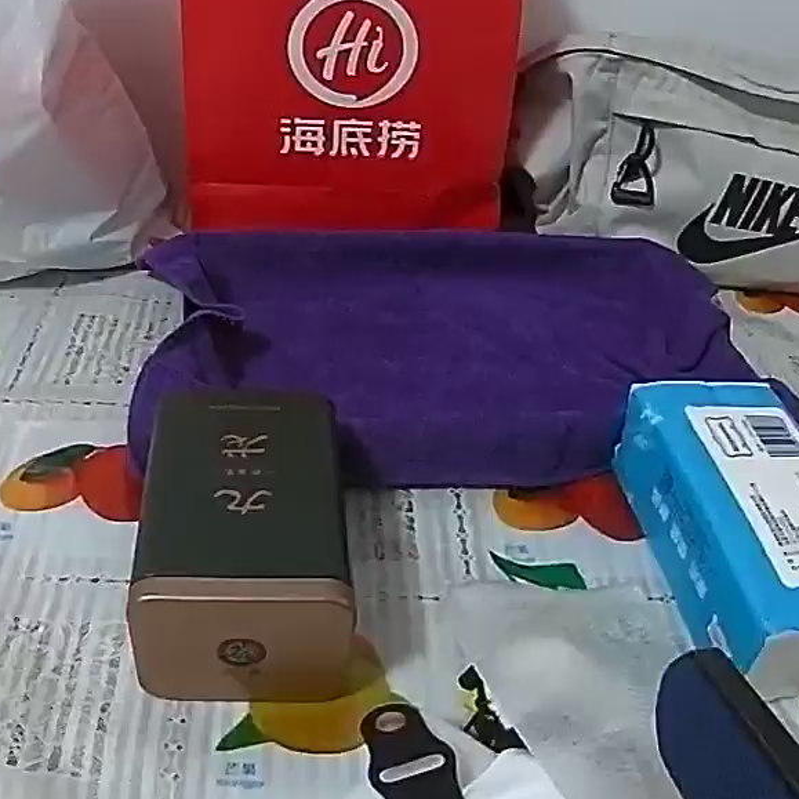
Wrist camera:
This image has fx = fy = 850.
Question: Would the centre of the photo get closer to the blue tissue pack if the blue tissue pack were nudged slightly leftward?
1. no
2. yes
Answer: 2

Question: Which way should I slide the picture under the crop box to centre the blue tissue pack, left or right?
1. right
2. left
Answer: 2

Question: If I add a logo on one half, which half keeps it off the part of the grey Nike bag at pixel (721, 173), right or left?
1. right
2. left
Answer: 2

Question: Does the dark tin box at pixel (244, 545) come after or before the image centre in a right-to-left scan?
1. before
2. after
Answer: 2

